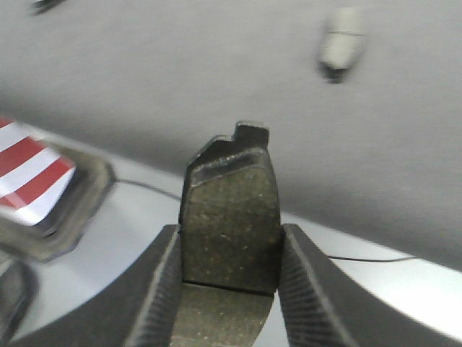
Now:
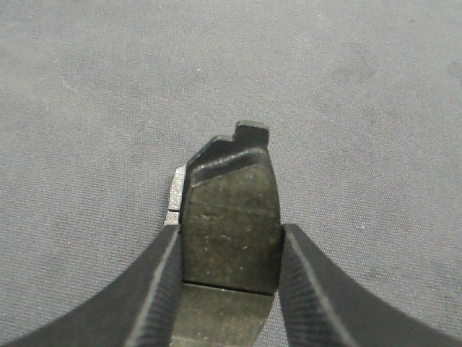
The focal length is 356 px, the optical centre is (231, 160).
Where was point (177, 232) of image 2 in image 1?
on the gripper
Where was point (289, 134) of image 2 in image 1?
out of view
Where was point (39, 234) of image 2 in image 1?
[235, 38]
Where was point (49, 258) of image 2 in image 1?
[243, 52]
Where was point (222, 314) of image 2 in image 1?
moved
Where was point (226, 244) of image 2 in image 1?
moved
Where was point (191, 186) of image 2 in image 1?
moved
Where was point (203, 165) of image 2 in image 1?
moved
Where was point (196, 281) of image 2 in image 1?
moved
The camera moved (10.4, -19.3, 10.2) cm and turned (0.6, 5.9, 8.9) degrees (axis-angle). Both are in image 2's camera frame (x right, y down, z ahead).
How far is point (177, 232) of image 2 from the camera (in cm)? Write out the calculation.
Match in image 1: it moves with the camera, so can't triangulate
Depth ≈ 10.8 cm
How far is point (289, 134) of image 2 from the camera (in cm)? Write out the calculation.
Match in image 1: out of view, so can't triangulate
Depth ≈ 34.7 cm
